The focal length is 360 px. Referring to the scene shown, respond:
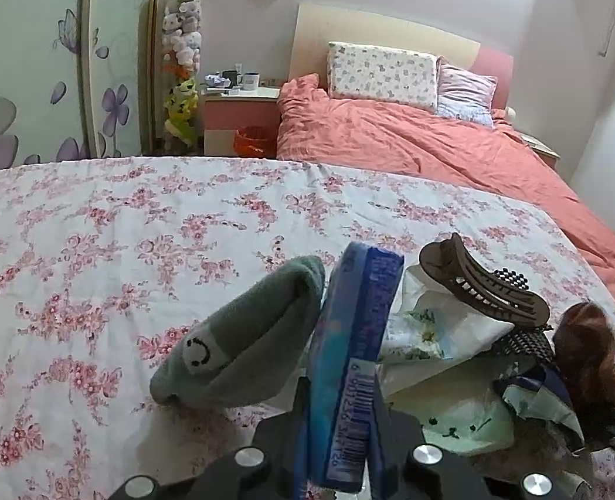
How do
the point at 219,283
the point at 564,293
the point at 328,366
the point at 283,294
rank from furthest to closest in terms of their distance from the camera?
the point at 564,293 → the point at 219,283 → the point at 283,294 → the point at 328,366

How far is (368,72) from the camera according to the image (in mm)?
1840

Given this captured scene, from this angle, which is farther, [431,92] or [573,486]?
[431,92]

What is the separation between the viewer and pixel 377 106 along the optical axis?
178.9 centimetres

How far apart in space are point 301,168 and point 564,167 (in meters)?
3.120

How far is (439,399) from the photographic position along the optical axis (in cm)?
18.1

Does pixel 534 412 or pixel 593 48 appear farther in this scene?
pixel 593 48

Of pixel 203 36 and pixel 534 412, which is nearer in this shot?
pixel 534 412

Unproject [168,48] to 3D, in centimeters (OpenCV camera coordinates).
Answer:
(-80.5, -117.3, 172.8)

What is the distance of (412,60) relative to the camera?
1.863 m

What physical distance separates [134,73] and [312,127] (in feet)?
3.893

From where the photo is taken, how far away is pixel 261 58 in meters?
1.982

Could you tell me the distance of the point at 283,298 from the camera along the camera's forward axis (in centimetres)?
12.1

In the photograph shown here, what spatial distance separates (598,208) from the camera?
2293 millimetres

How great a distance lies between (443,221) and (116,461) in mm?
361

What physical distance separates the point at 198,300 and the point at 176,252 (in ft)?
0.193

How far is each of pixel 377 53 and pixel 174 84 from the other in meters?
1.179

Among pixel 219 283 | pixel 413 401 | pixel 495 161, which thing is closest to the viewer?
pixel 413 401

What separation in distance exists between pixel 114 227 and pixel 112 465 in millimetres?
217

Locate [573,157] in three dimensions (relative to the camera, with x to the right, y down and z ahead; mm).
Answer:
(2266, -910, 2448)

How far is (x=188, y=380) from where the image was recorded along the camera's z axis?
0.482ft

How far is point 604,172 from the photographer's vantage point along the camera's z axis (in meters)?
2.211

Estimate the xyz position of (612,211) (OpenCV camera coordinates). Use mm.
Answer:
(2430, -422, 2141)
